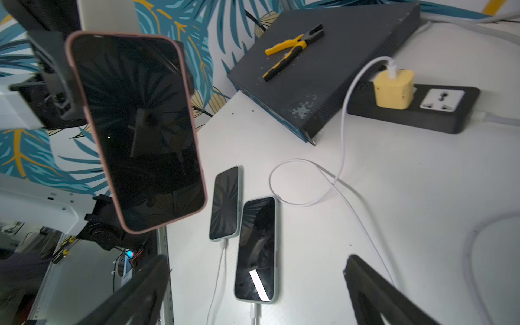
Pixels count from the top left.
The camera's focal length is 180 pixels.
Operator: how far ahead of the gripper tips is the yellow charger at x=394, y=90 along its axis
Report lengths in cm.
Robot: 20.2 cm more.
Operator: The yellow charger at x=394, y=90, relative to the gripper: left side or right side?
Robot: Right, no doubt.
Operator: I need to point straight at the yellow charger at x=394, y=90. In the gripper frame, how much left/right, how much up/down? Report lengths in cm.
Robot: The gripper should go 18.8 cm to the right and 5.7 cm up.
